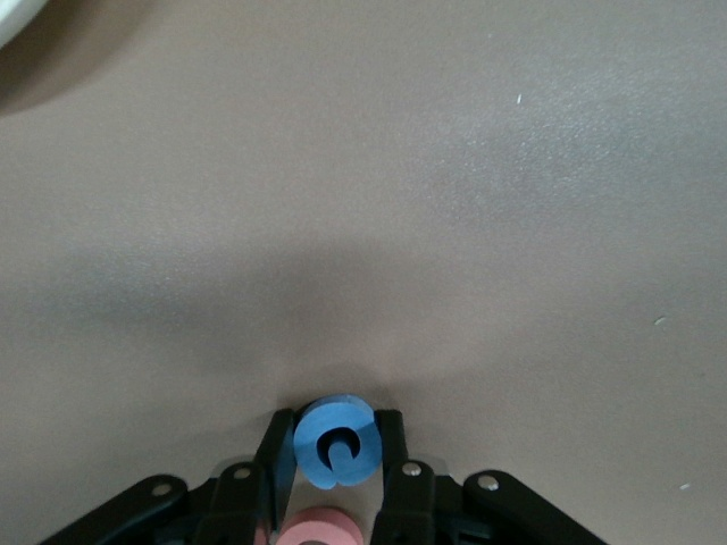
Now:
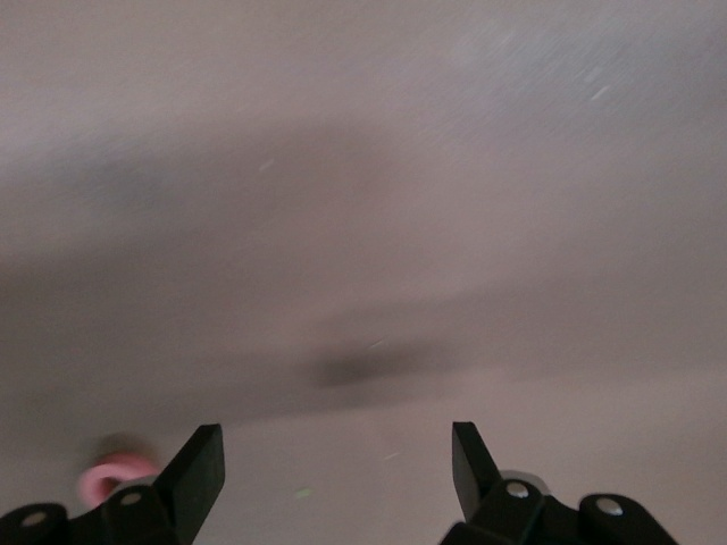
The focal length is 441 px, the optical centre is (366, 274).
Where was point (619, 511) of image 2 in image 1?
on the gripper
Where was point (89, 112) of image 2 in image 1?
[312, 63]
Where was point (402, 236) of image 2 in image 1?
[683, 177]
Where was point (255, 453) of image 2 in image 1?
hidden
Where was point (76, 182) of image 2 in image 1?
[291, 145]
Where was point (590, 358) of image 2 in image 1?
out of view
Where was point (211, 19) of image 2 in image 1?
out of view
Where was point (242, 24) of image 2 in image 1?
out of view
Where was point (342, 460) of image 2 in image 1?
[614, 498]
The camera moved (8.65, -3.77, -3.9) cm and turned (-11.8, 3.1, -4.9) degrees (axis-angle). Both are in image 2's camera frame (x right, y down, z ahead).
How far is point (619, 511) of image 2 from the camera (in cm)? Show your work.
In image 1: it moves with the camera, so can't triangulate
Depth by eye: about 9.5 cm
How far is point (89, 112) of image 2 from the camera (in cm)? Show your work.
In image 1: (312, 63)
Lens distortion: small
Corrected for the turn = (312, 63) rotated by (11.8, -3.1, 4.9) degrees = (304, -71)
Shift in x = 304 - 89 = 215 px
Pixels from centre = 304 - 366 = -62 px
Depth = (focal length * move right - pixels from centre * move ahead) / shift = (441 * 8.65 - (-62) * (-3.9)) / 215 = (3814.65 - 241.8) / 215 = 3572.85 / 215 = 16.6 cm
